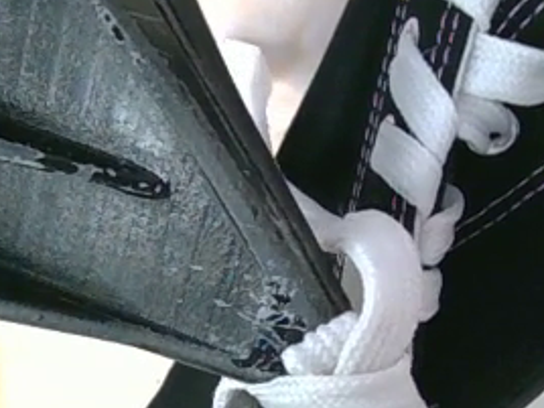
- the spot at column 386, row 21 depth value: 6.6 inches.
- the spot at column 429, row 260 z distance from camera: 5.7 inches.
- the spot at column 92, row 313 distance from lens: 4.9 inches.
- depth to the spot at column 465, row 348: 6.2 inches.
